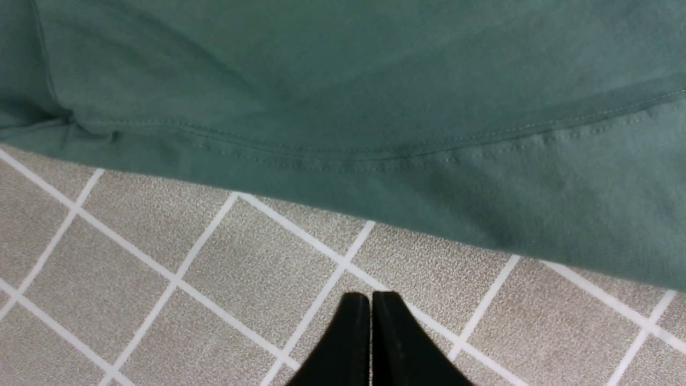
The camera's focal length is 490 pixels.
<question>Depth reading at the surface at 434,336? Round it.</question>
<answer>17 centimetres.</answer>
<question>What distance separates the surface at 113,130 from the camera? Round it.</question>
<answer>17 centimetres.</answer>
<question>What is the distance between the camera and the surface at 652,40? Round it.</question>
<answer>17 centimetres.</answer>
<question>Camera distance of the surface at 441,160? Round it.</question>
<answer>17 centimetres.</answer>
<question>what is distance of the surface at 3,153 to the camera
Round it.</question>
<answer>19 centimetres.</answer>
